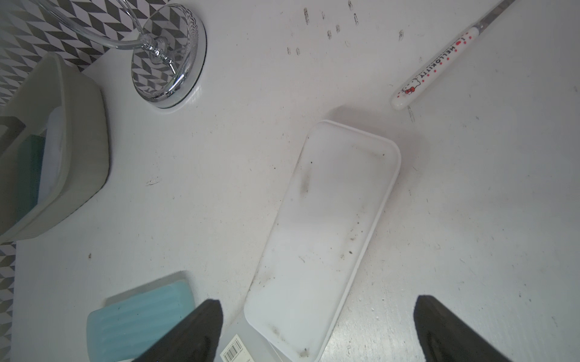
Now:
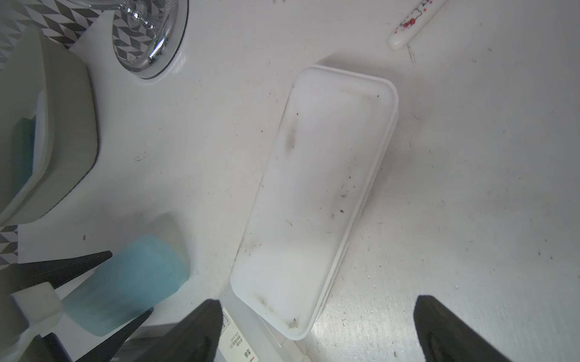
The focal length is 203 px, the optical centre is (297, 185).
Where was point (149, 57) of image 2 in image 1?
[168, 90]
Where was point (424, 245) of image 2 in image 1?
[422, 283]
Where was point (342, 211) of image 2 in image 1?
[350, 252]
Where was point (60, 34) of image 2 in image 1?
[75, 57]
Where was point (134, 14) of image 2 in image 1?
[155, 52]
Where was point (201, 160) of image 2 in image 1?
[215, 189]
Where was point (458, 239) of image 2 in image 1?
[451, 279]
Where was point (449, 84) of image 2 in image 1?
[443, 144]
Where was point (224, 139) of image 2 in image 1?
[238, 172]
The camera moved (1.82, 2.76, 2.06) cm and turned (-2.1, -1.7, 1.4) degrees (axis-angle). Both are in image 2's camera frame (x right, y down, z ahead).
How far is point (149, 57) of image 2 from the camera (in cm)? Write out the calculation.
In image 1: (168, 90)
Lens distortion: small, but non-square pixels can throw off triangulation
Estimated depth ≈ 27.8 cm
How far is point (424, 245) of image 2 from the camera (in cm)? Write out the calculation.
In image 1: (422, 283)
Lens distortion: small, but non-square pixels can throw off triangulation
Estimated depth ≈ 15.5 cm
